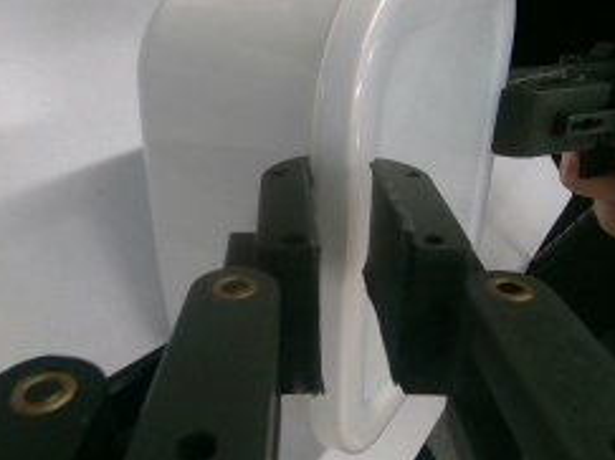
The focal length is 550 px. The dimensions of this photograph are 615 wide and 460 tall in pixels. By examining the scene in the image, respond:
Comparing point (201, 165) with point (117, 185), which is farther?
point (117, 185)

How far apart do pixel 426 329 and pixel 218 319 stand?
3.3 cm

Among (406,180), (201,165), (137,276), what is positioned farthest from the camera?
(137,276)

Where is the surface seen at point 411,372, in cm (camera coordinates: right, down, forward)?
(1.7, 2.3, 8.9)

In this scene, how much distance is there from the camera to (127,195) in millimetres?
181

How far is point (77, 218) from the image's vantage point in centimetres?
16.5

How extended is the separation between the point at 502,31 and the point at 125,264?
14.3 cm

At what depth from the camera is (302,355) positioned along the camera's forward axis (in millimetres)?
88

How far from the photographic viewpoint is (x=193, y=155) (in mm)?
150

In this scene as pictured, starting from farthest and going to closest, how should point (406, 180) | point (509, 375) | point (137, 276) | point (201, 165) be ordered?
point (137, 276)
point (201, 165)
point (406, 180)
point (509, 375)

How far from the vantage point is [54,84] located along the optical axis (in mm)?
176

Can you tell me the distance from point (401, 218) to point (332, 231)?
0.119ft

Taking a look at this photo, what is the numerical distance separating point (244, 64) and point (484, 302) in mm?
87

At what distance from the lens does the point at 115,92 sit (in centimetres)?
19.2

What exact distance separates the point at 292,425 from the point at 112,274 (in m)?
0.083

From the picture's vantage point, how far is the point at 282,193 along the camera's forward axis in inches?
3.95

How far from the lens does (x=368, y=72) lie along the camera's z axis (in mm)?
113

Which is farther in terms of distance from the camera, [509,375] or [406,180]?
[406,180]

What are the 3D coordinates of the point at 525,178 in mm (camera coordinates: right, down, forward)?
(180, -43, 454)

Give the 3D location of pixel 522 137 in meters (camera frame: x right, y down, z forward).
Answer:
(0.073, -0.031, 0.185)

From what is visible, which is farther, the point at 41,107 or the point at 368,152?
the point at 41,107

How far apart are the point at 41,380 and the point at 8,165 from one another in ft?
0.381

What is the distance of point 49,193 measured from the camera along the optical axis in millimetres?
162
